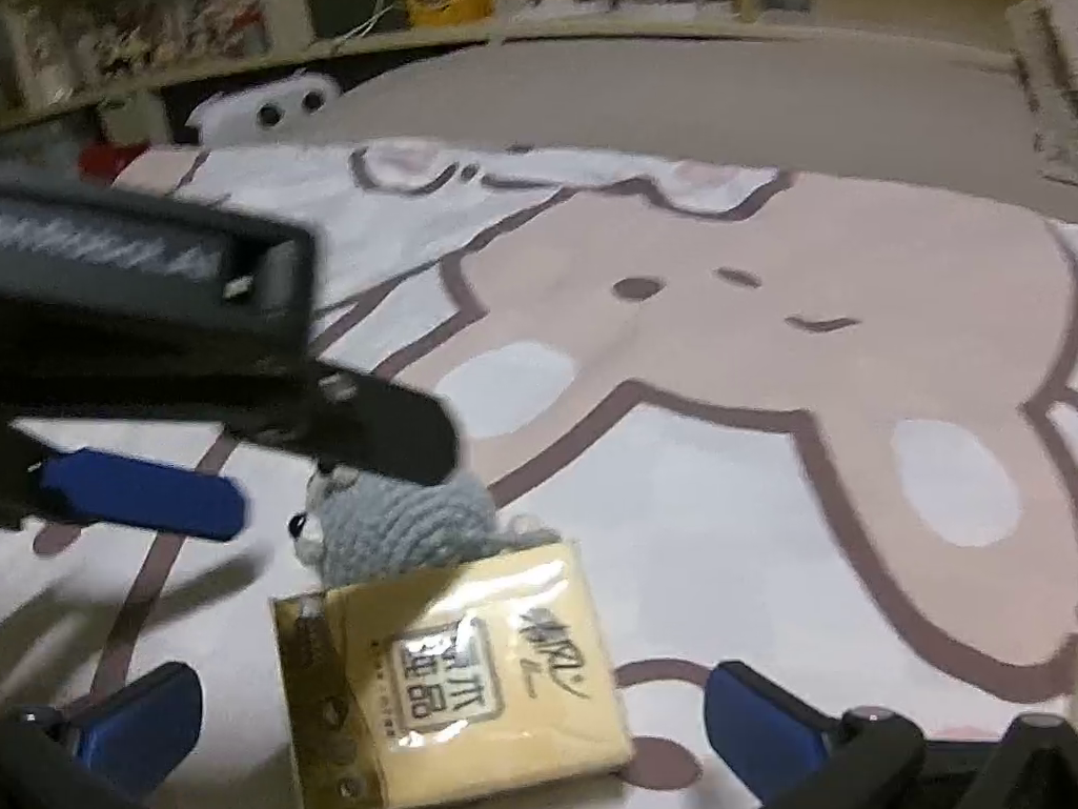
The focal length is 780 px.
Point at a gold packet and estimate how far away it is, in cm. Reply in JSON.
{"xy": [453, 681], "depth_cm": 16.5}
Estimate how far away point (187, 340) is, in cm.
9.0
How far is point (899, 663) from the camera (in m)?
0.18
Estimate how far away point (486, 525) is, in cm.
20.0
